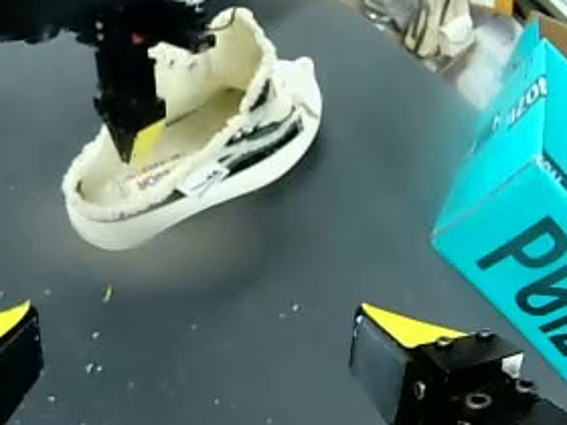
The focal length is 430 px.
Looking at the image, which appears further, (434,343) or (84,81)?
(84,81)

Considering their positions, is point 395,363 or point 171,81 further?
point 171,81

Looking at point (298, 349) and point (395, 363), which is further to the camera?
point (298, 349)

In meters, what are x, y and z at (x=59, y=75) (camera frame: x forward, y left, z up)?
(0.362, 0.217, 0.133)

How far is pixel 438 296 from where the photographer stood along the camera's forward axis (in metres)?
0.41

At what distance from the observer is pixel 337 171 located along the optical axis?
1.411 feet

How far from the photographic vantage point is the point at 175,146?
34.4 cm

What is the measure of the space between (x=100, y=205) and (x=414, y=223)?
307mm

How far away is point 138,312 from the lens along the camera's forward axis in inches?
11.70

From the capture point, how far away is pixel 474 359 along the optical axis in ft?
0.26

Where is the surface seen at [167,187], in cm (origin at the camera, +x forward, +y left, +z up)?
(28.8, 8.0, 1.7)

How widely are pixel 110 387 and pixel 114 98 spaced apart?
198 millimetres

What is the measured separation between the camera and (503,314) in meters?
0.42

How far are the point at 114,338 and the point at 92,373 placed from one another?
0.03 m

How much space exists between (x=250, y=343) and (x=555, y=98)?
0.52m

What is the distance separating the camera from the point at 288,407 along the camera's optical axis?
306 mm

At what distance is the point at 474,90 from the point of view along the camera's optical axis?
1.64m

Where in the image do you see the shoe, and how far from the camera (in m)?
(229, 138), 0.301 m
